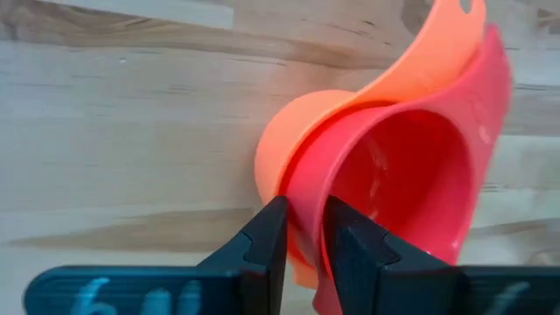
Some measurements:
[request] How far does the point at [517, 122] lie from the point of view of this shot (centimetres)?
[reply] 22.7 centimetres.
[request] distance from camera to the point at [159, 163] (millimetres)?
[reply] 142 millimetres.
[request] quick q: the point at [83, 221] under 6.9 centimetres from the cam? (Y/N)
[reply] N.
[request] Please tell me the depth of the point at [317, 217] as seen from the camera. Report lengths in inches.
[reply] 3.6 inches.
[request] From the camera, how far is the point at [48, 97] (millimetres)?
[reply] 117 millimetres.
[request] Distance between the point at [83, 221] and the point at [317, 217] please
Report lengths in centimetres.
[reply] 12.1 centimetres.
